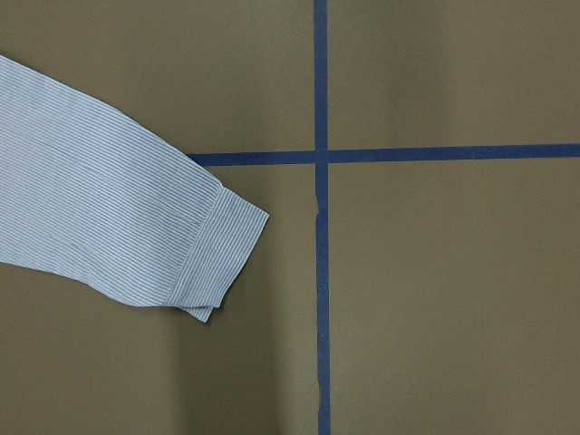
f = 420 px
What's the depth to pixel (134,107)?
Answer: Looks like 33.4 centimeters.
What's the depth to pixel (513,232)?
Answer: Looks like 31.7 centimeters.
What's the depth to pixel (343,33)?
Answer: Looks like 31.6 centimeters.
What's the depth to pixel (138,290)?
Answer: Looks like 33.6 centimeters.
